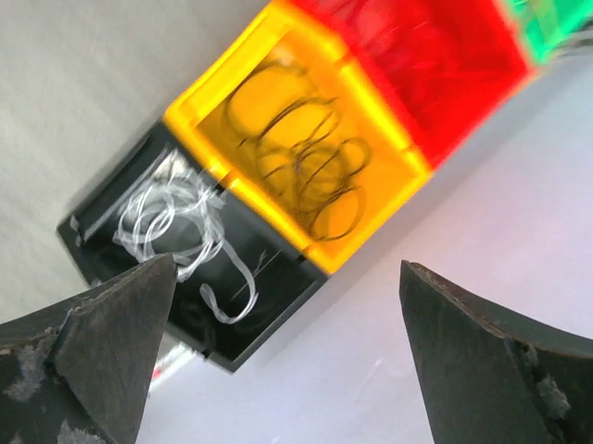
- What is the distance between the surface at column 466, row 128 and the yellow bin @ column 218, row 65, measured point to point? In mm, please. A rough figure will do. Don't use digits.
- Two hundred six millimetres.
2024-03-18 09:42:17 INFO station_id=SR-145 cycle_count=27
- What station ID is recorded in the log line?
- SR-145
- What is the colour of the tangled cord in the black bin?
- The tangled cord in the black bin is white.
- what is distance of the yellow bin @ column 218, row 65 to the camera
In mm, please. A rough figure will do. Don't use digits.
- Two hundred ninety-four millimetres.
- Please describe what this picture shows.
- The picture shows a row of coloured bins, two of which hold tangled cords or bands, on a pale surface, with two dark gripper fingers at the lower edge.
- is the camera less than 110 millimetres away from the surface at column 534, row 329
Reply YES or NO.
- YES.
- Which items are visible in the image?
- Coloured bins, cords or bands, gripper fingers
